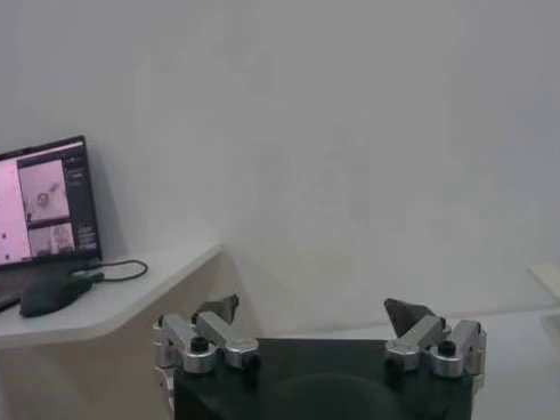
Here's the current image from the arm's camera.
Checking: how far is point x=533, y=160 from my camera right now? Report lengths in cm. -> Approximately 58.2 cm.
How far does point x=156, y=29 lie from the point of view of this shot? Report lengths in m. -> Somewhere near 0.722 m.
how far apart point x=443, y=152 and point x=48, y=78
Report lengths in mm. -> About 798 mm apart.
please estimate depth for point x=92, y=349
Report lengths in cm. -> Approximately 86.9 cm.
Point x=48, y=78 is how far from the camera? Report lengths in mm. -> About 800 mm from the camera.
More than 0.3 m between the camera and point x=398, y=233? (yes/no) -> Yes
